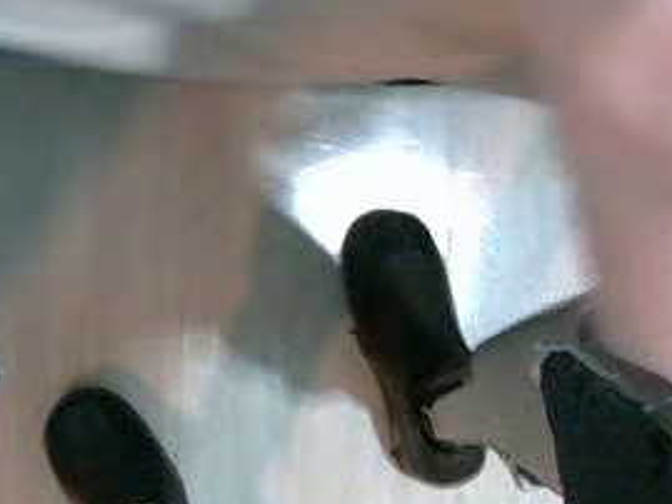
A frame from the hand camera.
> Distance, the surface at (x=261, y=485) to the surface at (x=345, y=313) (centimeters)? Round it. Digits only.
13
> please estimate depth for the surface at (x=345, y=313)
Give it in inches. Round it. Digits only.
27
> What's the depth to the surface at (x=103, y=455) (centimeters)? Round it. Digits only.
61
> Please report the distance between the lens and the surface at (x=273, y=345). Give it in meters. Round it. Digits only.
0.66
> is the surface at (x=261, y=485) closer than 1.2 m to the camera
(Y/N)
Y.
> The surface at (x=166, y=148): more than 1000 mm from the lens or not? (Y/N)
N.
